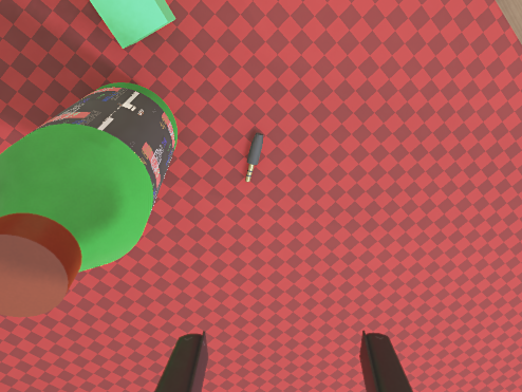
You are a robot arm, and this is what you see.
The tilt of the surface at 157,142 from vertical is 0°.
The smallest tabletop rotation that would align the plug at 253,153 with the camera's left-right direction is 76°.
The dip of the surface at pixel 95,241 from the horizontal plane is 61°.
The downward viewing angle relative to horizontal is 64°.
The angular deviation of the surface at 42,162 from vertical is 29°.
